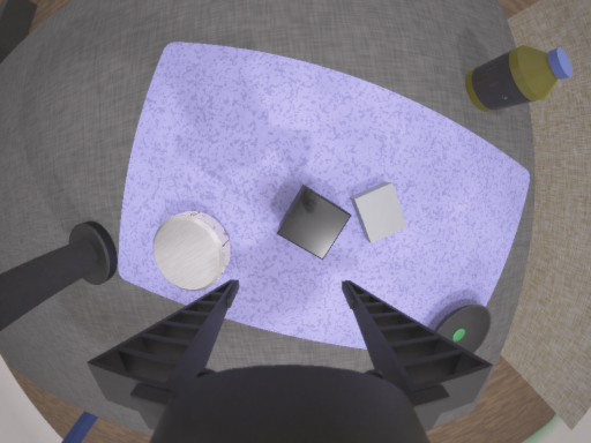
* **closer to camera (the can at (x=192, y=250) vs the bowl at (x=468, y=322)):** the can
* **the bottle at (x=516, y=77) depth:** 150 mm
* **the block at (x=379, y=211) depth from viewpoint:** 244 mm
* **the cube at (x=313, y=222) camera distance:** 218 mm
